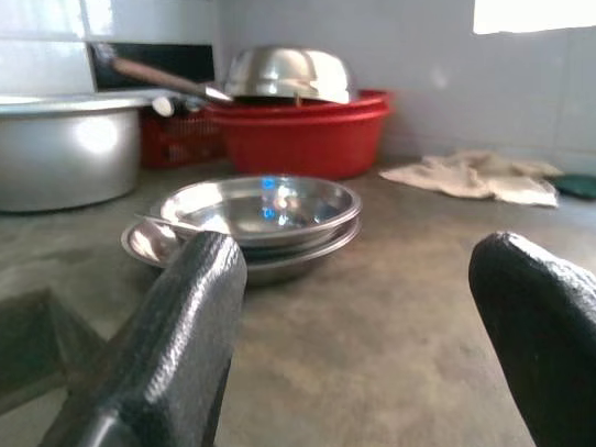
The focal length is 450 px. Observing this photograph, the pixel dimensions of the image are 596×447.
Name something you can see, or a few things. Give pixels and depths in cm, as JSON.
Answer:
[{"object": "steel bowls", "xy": [255, 216], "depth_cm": 39.5}]

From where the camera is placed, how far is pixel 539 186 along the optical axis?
51.7 cm

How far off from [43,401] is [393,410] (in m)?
0.30

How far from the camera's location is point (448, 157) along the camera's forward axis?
0.66 m

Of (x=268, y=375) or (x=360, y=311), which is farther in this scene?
(x=360, y=311)

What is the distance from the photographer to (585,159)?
0.56m

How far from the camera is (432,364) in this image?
0.759 feet

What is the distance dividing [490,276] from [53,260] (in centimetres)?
39.4

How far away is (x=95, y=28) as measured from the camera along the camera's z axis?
0.85 metres

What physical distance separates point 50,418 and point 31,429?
0.01m

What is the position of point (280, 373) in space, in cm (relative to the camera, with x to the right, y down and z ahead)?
(-0.8, 7.8, 23.2)

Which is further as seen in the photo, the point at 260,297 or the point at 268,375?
the point at 260,297

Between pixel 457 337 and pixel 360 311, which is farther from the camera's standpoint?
pixel 360 311

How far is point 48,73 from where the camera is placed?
81.5 centimetres

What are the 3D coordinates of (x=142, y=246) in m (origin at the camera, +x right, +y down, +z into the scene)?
(-0.116, 0.018, 0.338)

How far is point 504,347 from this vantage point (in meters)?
0.09

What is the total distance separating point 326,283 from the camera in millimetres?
324

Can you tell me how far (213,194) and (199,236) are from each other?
312 millimetres
